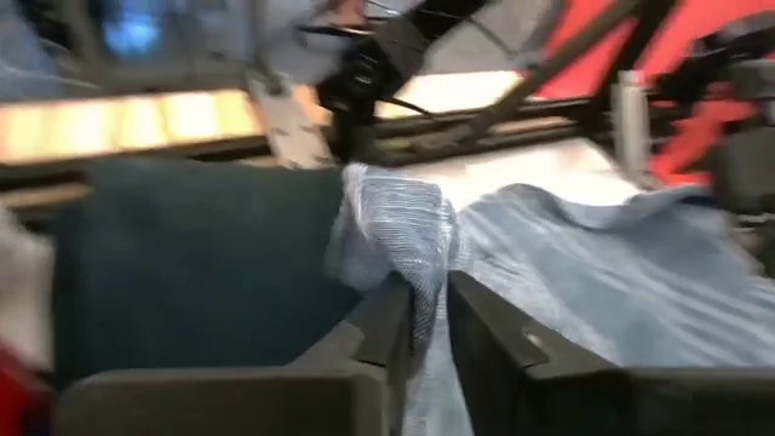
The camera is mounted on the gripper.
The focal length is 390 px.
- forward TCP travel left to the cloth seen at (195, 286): 0.12 m
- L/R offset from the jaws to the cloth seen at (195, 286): 0.14 m to the left
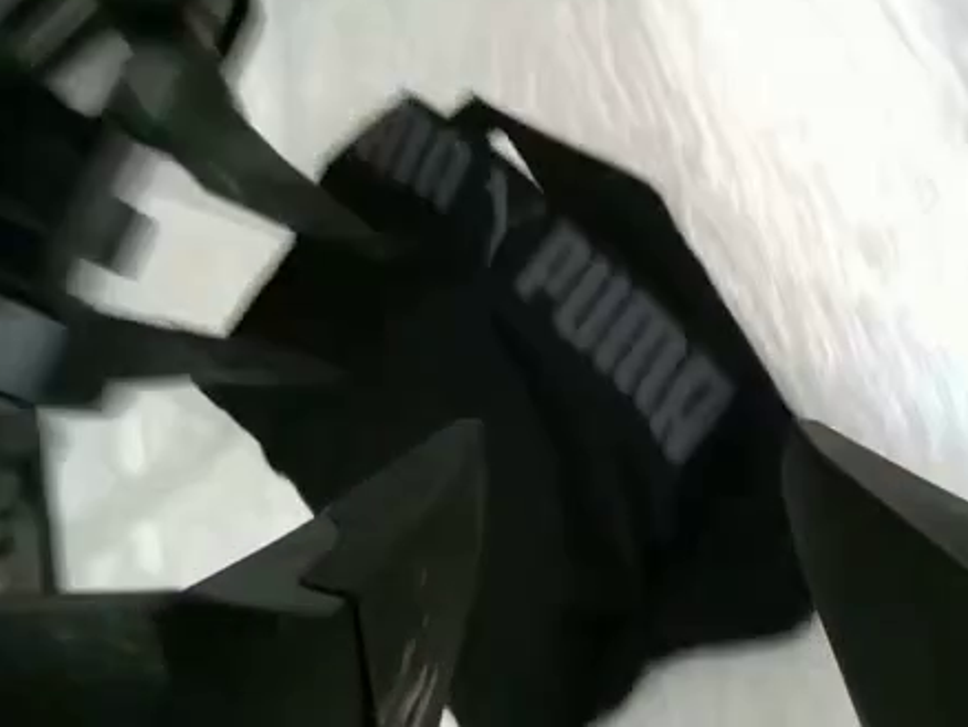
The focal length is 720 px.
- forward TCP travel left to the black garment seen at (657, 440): 0.10 m
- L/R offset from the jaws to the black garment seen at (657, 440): 0.02 m to the right
